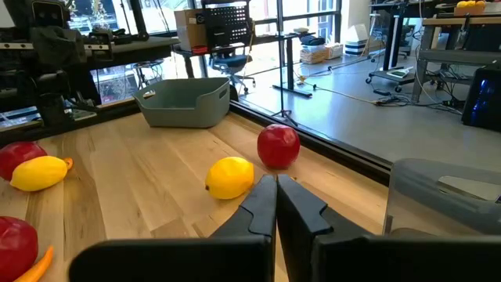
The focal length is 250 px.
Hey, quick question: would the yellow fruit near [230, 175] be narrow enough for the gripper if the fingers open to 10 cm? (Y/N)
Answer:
Y
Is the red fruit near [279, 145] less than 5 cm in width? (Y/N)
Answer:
N
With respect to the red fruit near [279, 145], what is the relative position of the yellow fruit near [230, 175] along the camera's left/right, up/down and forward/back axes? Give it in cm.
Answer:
6.5 to the left, 3.7 down, 5.0 back
